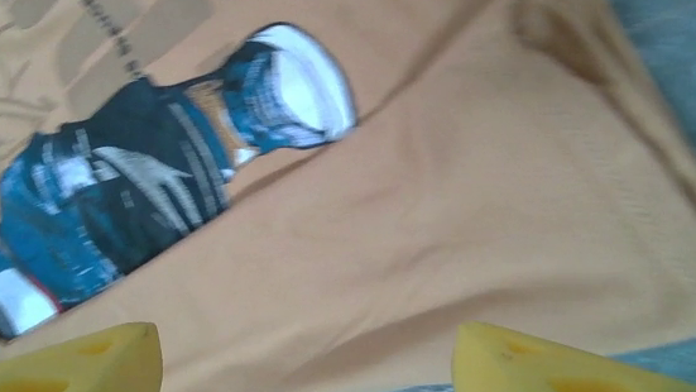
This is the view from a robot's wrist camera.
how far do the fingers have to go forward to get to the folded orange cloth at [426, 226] The axial distance from the jaws to the folded orange cloth at [426, 226] is 0.081 m.
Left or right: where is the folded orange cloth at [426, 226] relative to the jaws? With the gripper as reference, the folded orange cloth at [426, 226] sits to the right.
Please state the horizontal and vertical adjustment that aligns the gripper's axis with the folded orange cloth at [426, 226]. The alignment correction needed for the folded orange cloth at [426, 226] in gripper coordinates is 0.043 m to the right and 0.027 m down.
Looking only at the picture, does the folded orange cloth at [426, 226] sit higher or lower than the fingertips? The folded orange cloth at [426, 226] is higher in the picture.
